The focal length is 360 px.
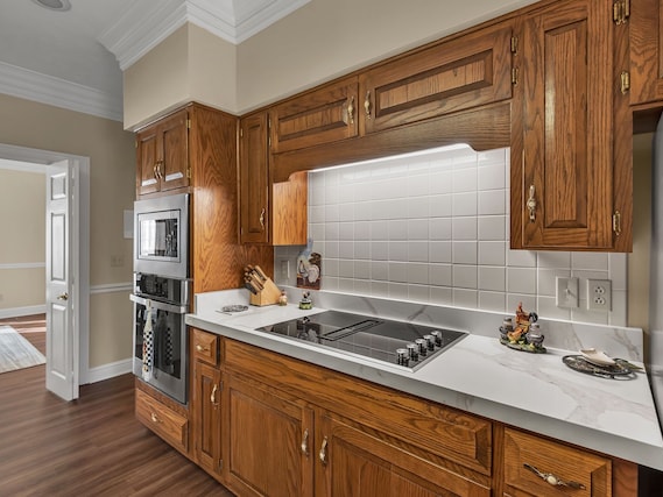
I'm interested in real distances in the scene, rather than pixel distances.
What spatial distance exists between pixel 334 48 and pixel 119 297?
3.11 m

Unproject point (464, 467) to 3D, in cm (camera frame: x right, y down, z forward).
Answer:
(39, 64, 106)

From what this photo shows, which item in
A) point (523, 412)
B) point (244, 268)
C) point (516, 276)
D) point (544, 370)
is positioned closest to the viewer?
point (523, 412)

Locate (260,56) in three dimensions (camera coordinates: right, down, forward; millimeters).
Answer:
(-413, -1108, 2032)

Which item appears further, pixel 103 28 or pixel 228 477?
pixel 103 28

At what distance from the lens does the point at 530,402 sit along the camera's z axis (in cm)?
98

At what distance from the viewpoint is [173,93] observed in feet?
6.76

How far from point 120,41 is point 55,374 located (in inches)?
109

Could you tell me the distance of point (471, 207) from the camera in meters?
1.70

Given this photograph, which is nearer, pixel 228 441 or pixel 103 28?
pixel 228 441

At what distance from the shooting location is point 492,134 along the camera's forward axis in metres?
1.33

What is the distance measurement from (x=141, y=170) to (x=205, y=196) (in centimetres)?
73

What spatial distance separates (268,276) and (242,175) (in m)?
0.72

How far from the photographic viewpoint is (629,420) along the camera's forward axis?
89 centimetres

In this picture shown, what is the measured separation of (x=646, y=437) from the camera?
829 millimetres

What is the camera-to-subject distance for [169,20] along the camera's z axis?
80.0 inches

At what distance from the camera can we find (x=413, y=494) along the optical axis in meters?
1.16

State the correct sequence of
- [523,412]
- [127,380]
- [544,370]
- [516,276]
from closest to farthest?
1. [523,412]
2. [544,370]
3. [516,276]
4. [127,380]

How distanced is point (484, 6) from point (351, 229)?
1.20 metres

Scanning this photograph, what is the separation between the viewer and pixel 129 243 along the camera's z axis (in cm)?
352

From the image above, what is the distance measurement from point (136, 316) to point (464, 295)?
2.15 meters

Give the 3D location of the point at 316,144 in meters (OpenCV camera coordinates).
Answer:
(-0.08, -0.53, 1.82)
